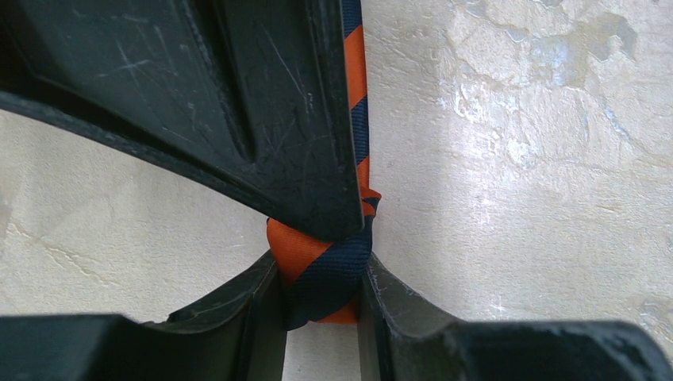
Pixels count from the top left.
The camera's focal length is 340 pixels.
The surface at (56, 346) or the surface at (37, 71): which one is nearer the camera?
The surface at (56, 346).
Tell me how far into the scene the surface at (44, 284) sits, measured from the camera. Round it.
6 inches.
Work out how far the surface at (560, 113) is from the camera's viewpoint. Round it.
6 inches.
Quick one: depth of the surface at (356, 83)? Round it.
6 inches.
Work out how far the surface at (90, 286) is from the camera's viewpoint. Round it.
6 inches.
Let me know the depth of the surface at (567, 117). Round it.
6 inches.
